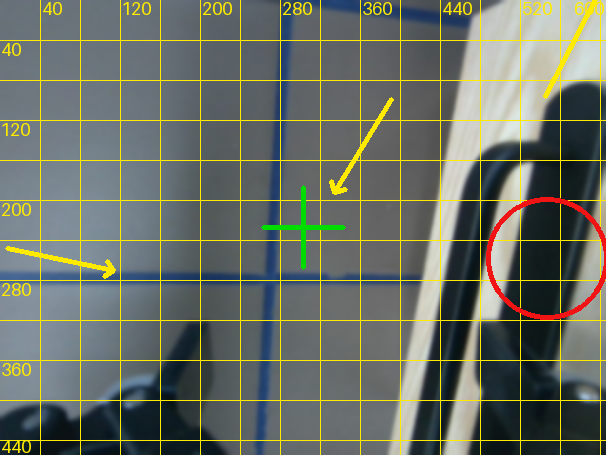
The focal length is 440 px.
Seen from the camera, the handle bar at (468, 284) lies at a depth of 144 millimetres.
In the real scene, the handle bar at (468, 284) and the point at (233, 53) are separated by 283 millimetres, point to point.
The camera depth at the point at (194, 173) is 365 millimetres.
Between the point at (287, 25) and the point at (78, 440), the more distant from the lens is the point at (287, 25).
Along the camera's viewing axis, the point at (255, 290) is 394 millimetres out.
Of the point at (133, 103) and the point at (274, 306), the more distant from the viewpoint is the point at (274, 306).
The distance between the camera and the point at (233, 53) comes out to 352 millimetres.
